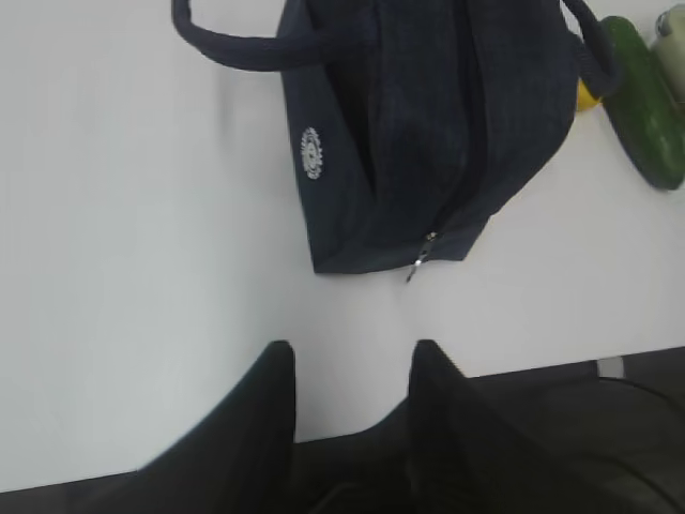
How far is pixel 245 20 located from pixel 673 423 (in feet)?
1.564

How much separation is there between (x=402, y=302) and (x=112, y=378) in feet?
0.685

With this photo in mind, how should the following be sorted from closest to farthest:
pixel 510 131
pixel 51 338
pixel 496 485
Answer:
pixel 496 485 < pixel 510 131 < pixel 51 338

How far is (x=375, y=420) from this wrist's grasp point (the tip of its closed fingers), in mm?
267

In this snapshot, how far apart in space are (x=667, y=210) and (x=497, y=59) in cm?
29.0

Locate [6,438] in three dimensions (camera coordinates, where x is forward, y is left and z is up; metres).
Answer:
(0.335, 0.212, -0.126)

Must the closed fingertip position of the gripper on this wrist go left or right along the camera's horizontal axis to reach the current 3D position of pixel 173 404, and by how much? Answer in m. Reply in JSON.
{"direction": "left", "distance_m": 0.116}

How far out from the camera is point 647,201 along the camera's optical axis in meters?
0.454

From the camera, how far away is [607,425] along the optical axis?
404mm

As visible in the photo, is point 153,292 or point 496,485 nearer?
point 496,485

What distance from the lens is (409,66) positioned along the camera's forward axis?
242 mm

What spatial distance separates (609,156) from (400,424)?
11.58 inches

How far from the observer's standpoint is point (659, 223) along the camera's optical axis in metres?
0.449

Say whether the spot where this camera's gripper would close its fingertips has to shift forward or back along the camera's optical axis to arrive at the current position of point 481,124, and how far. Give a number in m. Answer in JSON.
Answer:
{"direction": "forward", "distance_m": 0.134}

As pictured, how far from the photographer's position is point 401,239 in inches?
12.51

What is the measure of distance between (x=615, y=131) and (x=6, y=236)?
0.503 metres

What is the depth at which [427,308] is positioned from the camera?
1.310 feet

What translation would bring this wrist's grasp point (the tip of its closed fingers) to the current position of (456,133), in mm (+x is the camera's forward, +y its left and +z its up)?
(132, -52, 86)

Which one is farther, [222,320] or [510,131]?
[222,320]

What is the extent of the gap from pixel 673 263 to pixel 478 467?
44.8 centimetres

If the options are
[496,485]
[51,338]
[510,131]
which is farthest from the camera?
[51,338]

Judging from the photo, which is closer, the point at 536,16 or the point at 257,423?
the point at 257,423

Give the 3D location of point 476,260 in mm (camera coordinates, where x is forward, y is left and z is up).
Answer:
(417, -106, -17)

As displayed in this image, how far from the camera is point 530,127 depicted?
10.34 inches

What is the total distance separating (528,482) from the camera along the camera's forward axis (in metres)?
0.068

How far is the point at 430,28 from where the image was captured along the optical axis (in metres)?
0.248

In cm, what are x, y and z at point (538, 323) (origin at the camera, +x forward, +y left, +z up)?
(40.8, -15.1, -6.5)
